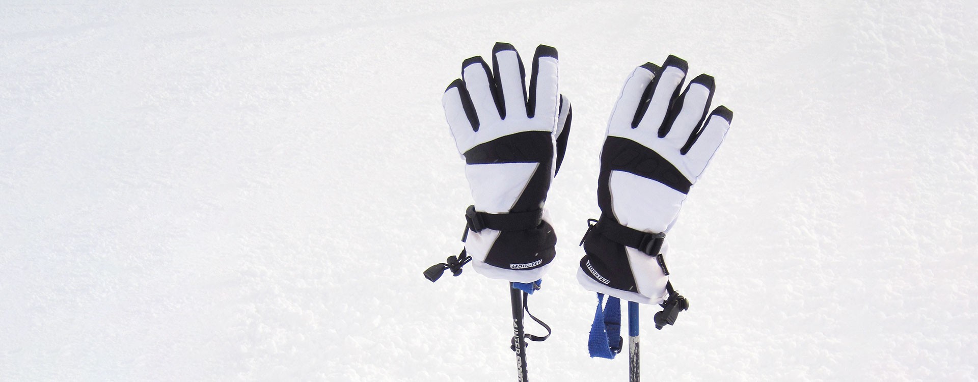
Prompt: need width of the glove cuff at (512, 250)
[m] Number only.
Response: 0.101

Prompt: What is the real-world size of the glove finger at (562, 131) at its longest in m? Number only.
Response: 0.091

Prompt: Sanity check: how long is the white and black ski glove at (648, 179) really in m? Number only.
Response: 0.260

